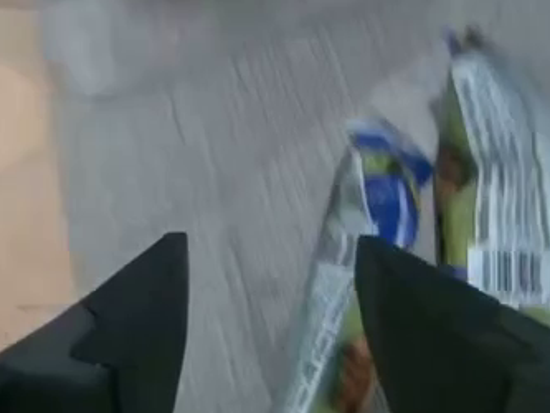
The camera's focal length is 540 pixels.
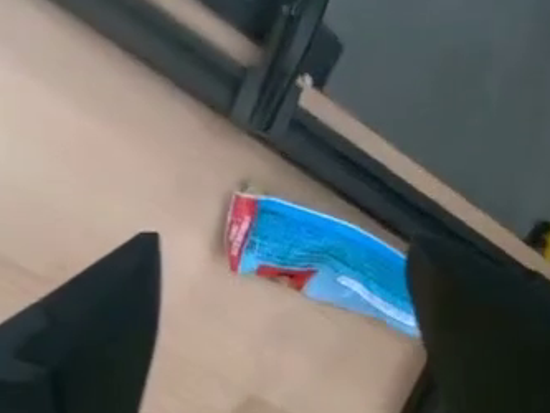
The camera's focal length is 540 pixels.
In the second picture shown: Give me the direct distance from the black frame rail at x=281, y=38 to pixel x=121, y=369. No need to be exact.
Roughly 6 inches.
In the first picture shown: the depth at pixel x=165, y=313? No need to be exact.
Roughly 3 inches.
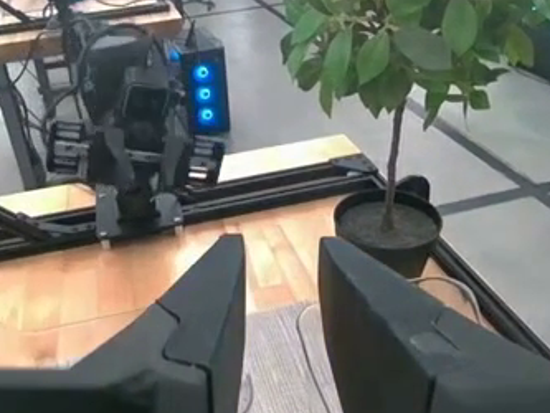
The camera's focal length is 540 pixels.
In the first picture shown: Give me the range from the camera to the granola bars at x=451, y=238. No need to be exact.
Roughly 8 inches.
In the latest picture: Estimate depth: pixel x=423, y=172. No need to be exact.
Roughly 104 inches.
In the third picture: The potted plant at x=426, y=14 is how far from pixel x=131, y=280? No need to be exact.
Roughly 20 inches.
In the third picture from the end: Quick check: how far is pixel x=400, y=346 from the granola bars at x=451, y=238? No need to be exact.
Roughly 5 inches.
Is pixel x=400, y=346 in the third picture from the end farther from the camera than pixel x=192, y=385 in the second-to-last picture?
No.
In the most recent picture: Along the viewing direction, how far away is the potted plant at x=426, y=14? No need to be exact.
Roughly 16 inches.
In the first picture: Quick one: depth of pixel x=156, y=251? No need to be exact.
Roughly 4 inches.
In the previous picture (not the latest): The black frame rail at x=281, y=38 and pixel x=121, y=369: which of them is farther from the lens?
The black frame rail at x=281, y=38.
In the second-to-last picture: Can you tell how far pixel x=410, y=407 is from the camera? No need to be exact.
Roughly 11 inches.
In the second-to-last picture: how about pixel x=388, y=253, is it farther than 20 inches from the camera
No.
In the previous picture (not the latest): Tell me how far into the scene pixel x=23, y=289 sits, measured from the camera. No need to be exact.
Roughly 9 inches.
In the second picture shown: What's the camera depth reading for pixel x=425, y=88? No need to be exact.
Roughly 43 inches.
